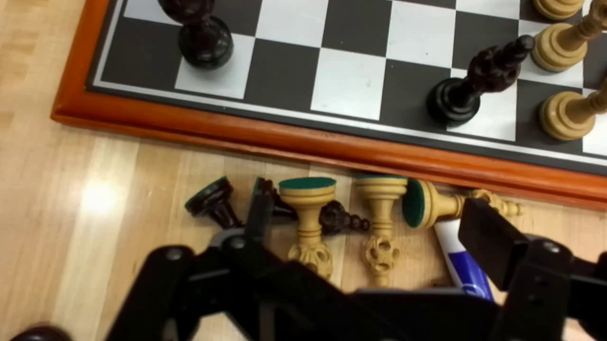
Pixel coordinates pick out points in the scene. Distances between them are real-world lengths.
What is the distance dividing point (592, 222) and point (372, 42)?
17.5 centimetres

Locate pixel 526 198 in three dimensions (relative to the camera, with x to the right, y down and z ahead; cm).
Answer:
(13.4, 1.7, 20.9)

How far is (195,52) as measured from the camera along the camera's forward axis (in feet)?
0.631

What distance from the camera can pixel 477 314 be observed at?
0.284ft

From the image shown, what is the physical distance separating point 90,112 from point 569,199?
28.0cm

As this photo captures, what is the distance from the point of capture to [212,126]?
196 millimetres

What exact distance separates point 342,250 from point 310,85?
3.86 inches

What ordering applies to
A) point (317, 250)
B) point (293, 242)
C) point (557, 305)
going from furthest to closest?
1. point (293, 242)
2. point (317, 250)
3. point (557, 305)

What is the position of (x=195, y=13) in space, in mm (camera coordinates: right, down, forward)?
(-50, -73, 161)

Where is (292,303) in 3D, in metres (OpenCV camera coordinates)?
(-0.003, 0.031, 0.081)

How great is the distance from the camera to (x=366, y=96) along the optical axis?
7.92 inches

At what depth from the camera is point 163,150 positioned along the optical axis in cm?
21.0

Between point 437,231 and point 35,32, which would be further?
point 35,32

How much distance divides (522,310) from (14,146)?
0.854ft

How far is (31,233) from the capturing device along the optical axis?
19.9cm

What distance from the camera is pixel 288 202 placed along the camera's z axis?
7.01 inches

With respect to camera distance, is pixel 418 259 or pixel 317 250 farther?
pixel 418 259

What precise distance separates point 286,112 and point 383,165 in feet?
0.205

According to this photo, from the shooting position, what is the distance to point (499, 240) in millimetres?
129

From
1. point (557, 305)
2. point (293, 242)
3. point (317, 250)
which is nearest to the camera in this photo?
point (557, 305)

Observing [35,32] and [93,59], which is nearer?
[93,59]

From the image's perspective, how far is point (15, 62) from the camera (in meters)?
0.217

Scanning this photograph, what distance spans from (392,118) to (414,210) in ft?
0.174
